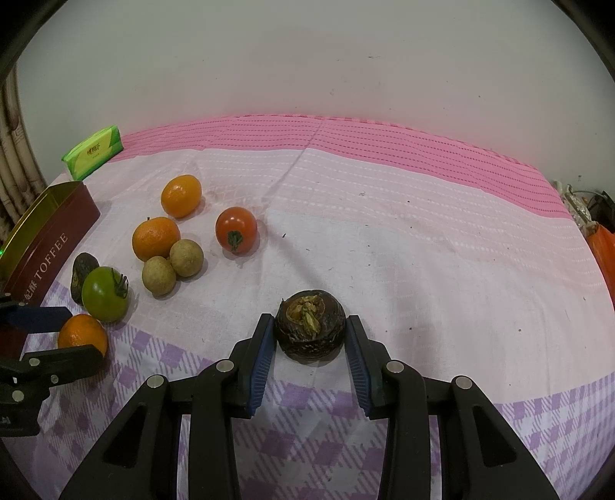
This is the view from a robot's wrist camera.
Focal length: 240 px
* **depth to the surface at (259, 154):** 0.264 m
* **depth of the surface at (167, 111):** 0.375 m
* **the surface at (235, 306) observed depth:** 0.135 m
